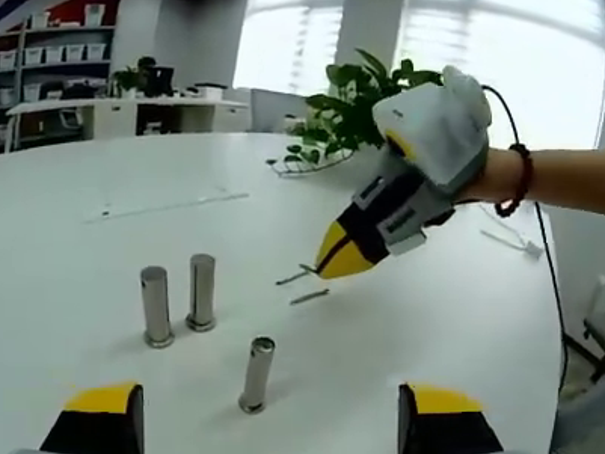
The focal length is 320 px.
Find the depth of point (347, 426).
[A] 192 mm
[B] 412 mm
A
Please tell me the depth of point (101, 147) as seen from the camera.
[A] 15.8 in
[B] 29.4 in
B
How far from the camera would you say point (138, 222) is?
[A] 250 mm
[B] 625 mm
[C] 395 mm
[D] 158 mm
C
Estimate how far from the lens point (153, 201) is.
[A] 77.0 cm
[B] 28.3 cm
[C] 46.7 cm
C
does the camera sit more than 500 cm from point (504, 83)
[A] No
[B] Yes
A
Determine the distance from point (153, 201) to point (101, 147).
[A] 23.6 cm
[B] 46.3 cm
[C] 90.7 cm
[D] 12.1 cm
B
